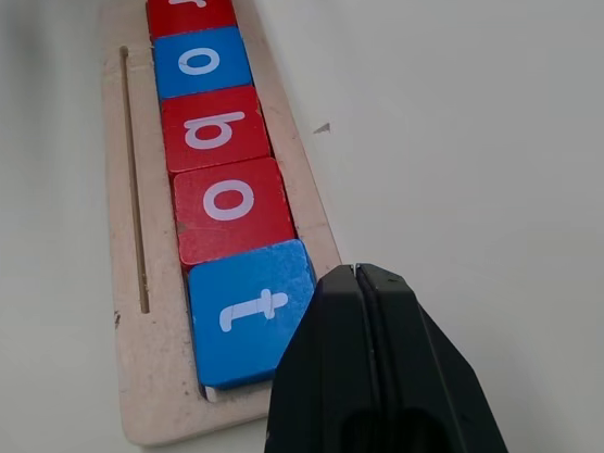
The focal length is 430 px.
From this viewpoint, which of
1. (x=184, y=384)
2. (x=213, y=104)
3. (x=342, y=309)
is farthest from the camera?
(x=213, y=104)

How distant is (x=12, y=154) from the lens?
0.147 m

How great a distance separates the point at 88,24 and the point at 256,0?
0.228 feet

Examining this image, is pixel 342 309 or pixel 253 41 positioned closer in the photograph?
pixel 342 309

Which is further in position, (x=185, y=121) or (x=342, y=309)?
(x=185, y=121)

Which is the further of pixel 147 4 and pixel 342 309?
pixel 147 4

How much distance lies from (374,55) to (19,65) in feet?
0.448

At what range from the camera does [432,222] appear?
0.134 meters

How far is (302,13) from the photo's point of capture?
0.181 meters

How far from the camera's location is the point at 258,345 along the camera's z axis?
0.100 metres

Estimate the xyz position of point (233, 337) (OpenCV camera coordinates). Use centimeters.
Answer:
(-1.6, 2.6, 10.2)

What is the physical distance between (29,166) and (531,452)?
17.1cm

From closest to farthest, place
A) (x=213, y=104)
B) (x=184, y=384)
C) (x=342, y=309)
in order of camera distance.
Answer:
(x=342, y=309), (x=184, y=384), (x=213, y=104)

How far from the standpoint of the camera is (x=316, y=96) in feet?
0.522

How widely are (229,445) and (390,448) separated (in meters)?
0.056

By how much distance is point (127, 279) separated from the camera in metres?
0.118

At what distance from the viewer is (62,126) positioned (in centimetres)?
15.3

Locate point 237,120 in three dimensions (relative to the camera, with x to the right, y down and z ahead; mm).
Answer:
(-20, -34, 137)

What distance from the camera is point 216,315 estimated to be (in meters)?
0.104

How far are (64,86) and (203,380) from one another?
0.126 metres

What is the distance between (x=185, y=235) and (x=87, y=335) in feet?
0.125

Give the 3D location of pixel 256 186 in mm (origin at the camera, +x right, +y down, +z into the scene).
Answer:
(-13, -12, 125)

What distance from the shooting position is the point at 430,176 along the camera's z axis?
143mm
